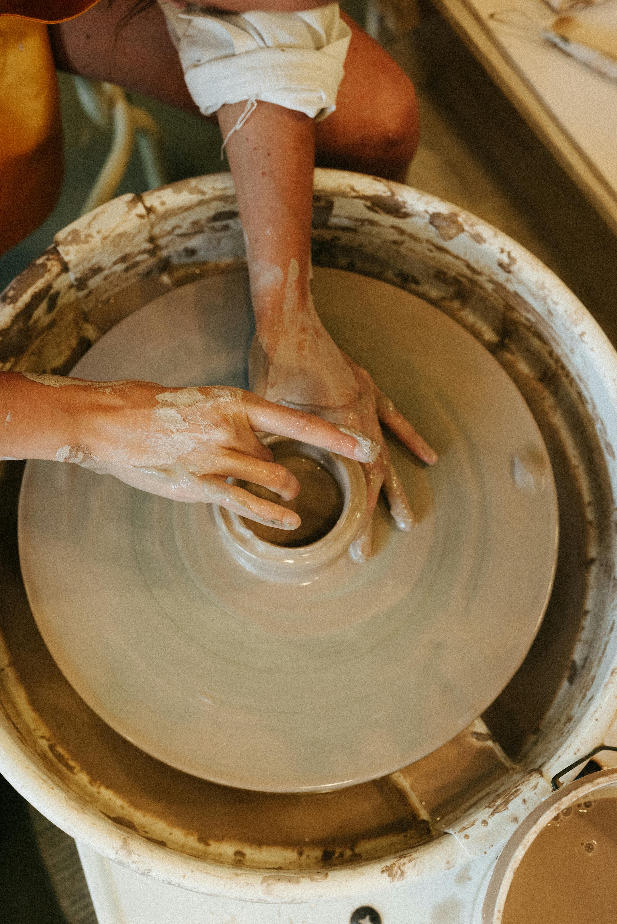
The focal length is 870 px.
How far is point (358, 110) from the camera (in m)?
0.585
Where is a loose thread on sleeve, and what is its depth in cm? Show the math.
Pixel: (240, 121)
Opposite edges: (221, 159), (255, 99)
Size in the image = sqrt((255 - 221)^2 + (159 - 99)^2) = 69 px
Actual size ≈ 4.0 cm
Depth = focal length * actual size / size in the image = 870 * 4.0 / 69 = 50.4 cm
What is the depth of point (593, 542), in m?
0.548
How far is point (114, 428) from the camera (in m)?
0.451
